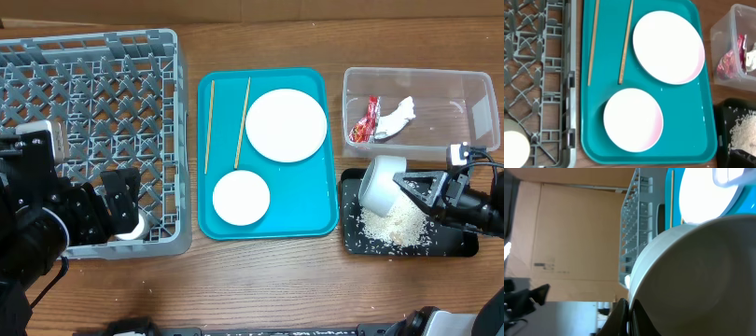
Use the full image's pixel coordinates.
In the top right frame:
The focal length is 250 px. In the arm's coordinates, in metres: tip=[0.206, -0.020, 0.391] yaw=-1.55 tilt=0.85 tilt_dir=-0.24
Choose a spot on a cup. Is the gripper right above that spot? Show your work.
Cup: pixel (506, 151)
Where the gripper would land: (541, 162)
Offset right in the picture ≈ -0.053 m
Offset up in the picture ≈ 0.013 m
Picture right, in the arm's axes = (cos(yaw), sin(yaw)) = (cos(-1.55), sin(-1.55)) = (0.021, -1.000)
Picture up, in the arm's axes = (-sin(yaw), cos(yaw)) = (1.000, 0.021)
Move = offset right · picture right + offset up · picture up = -0.053 · (0.021, -1.000) + 0.013 · (1.000, 0.021) = (0.012, 0.053) m
Target = tip + move = (0.206, -0.020) + (0.012, 0.053) = (0.218, 0.033) m
Distance to move = √(0.012² + 0.053²) = 0.054 m
Lined up (within 0.02 m)? 0.054 ≥ 0.02, so no
